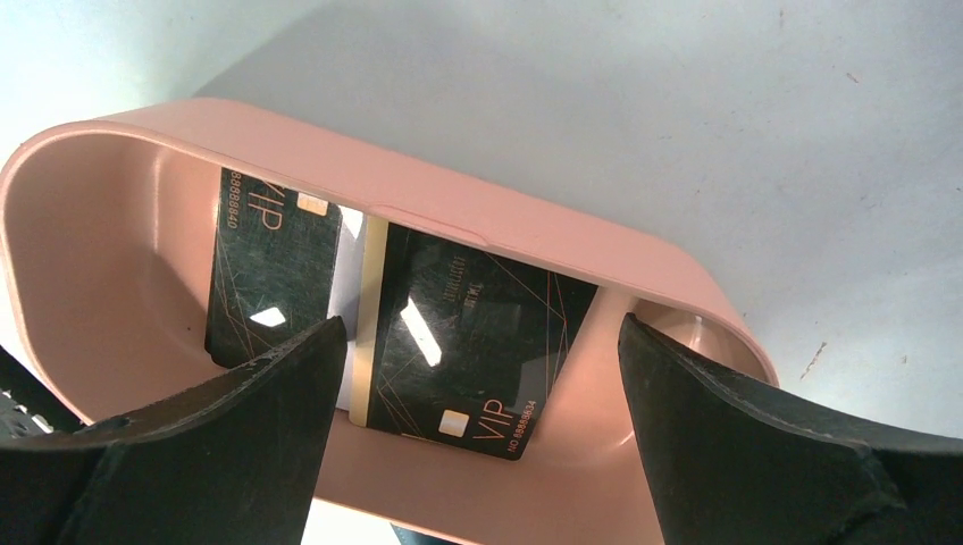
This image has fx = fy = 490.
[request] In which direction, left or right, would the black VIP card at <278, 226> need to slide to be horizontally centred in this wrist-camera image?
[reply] right
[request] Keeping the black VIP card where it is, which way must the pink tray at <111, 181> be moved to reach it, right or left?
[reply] right
